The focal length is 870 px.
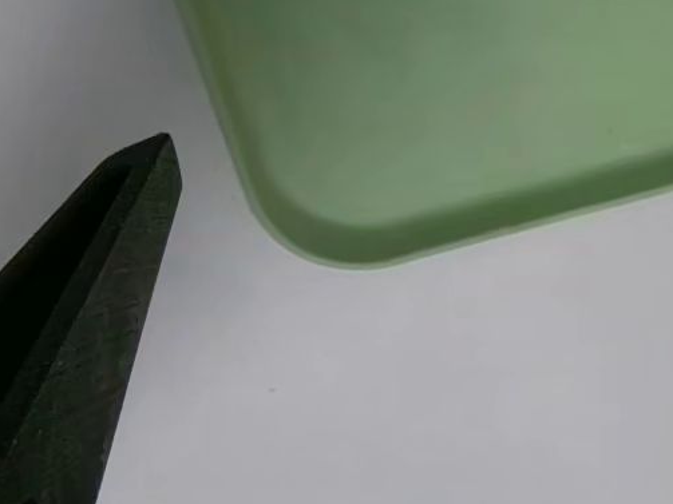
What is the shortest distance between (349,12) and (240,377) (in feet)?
0.422

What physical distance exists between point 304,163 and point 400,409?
0.105 m

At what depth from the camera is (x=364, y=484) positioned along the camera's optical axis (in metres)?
0.328

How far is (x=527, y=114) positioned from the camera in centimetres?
25.0

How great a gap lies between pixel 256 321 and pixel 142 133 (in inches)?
2.85

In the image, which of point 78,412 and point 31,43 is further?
point 31,43

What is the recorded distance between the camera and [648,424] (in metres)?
0.329

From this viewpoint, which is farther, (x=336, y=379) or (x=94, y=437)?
(x=336, y=379)

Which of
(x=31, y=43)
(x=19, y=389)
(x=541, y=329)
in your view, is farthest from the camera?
(x=541, y=329)

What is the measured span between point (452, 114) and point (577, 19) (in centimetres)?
4.4

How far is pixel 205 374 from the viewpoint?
0.292 meters

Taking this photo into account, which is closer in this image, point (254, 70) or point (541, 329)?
point (254, 70)

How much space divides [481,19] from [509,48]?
12 millimetres

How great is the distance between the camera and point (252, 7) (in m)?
0.226

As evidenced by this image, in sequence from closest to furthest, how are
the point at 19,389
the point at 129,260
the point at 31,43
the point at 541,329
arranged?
the point at 19,389
the point at 129,260
the point at 31,43
the point at 541,329

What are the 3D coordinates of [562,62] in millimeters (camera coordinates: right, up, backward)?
(65, 55, -241)

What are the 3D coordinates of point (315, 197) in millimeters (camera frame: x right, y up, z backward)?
(-6, 16, -258)

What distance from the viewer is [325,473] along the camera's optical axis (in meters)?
0.323

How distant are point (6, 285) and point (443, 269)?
19.9cm

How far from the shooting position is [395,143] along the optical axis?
25.1 cm

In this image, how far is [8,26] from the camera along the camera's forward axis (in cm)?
22.5

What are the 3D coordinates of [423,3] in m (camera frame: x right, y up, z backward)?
(0.024, 0.067, -0.229)

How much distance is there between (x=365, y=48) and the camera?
235mm
